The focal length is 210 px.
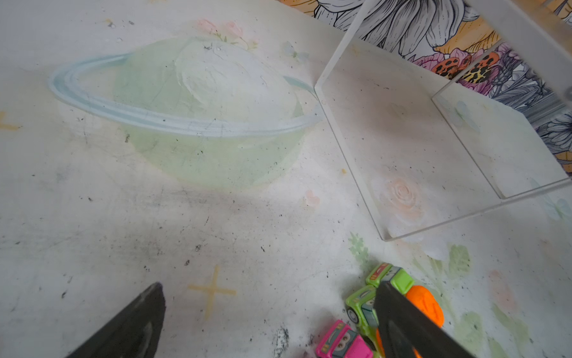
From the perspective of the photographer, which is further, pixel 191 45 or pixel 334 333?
pixel 191 45

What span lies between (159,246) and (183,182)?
49mm

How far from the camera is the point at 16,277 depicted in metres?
0.111

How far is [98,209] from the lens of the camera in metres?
0.140

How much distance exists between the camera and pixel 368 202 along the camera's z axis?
248 mm

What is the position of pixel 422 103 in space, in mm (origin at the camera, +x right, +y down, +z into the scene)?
(253, -132, 418)

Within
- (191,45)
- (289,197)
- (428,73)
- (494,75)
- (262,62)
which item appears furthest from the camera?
(494,75)

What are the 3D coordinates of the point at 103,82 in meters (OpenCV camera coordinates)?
(-0.163, -0.080, 0.178)

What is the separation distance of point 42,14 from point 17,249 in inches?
8.09

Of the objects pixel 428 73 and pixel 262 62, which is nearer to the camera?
pixel 262 62

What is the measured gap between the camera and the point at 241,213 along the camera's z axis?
7.14 inches

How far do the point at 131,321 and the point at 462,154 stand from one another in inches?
19.13

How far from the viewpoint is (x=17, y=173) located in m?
0.128

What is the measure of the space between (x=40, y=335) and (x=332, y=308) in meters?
0.184

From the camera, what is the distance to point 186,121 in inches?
7.73

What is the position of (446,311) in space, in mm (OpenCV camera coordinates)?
(157, 122, 228)

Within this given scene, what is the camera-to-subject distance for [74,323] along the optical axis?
0.114 metres

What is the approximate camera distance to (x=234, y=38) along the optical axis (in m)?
0.279

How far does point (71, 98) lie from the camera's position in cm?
16.2

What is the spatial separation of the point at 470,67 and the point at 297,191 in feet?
1.381

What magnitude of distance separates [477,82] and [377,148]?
19.52 inches

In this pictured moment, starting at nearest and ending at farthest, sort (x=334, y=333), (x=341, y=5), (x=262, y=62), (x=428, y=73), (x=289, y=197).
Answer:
(x=334, y=333)
(x=289, y=197)
(x=262, y=62)
(x=341, y=5)
(x=428, y=73)
